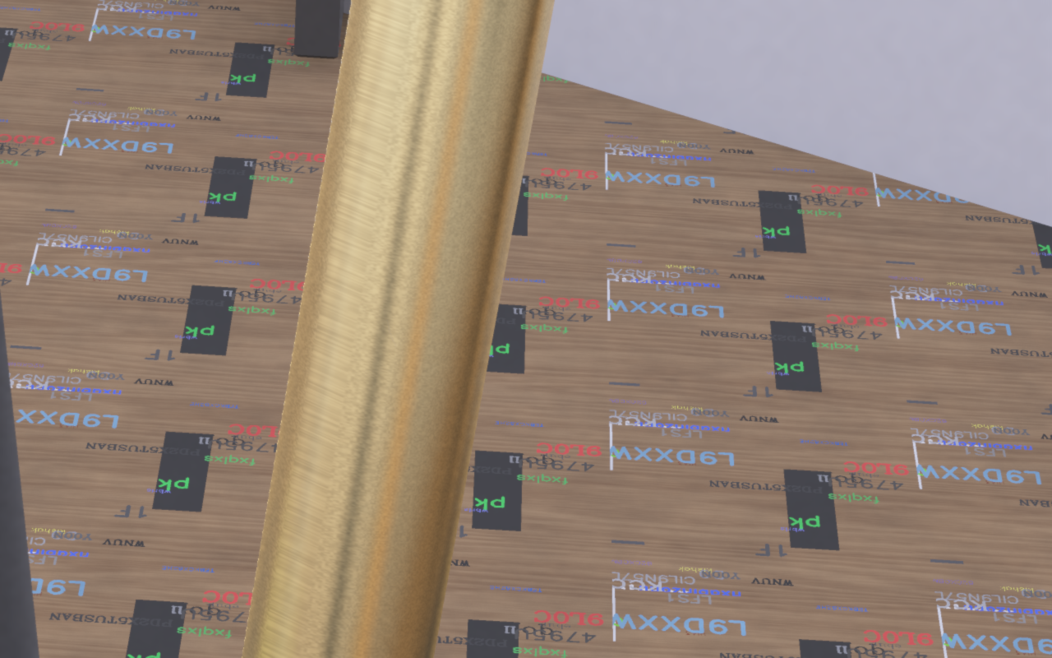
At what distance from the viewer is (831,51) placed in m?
3.540

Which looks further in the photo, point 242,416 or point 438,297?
point 242,416

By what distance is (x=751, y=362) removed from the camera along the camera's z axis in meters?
3.246

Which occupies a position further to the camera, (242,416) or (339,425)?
(242,416)

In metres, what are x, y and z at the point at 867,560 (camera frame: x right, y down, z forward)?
(0.258, 0.175, 2.988)

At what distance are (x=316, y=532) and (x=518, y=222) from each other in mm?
2519

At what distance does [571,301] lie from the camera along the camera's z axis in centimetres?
331.8

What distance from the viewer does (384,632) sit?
930 millimetres

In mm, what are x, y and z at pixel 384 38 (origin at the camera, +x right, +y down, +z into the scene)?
(-32, -65, 887)

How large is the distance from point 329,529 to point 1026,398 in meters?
2.346

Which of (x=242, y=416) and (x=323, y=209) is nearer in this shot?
(x=323, y=209)

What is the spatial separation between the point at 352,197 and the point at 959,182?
2.663 m

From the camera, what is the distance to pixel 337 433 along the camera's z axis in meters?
0.914

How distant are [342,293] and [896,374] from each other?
2.363 metres

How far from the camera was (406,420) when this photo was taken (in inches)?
35.91

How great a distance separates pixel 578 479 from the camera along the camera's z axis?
10.057ft

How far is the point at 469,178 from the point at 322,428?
70 millimetres

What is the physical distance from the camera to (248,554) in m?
2.939

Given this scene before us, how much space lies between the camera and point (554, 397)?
124.96 inches

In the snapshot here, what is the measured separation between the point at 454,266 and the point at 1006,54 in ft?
8.519

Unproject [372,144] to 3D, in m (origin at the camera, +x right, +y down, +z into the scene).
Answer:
(-0.035, -0.042, 0.894)
